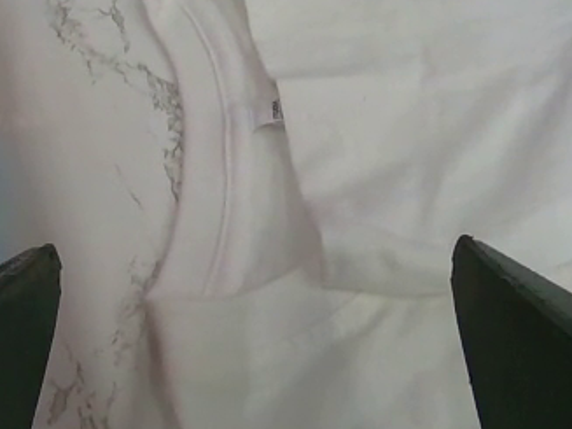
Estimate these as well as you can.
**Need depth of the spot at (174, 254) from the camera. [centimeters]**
about 23.5cm

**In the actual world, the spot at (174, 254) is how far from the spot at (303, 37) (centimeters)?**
about 10.4cm

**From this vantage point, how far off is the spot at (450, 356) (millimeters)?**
about 219mm

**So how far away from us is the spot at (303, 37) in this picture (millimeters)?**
about 273mm

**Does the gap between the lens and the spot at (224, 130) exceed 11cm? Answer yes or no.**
yes

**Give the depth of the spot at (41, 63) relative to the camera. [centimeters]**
about 27.4cm

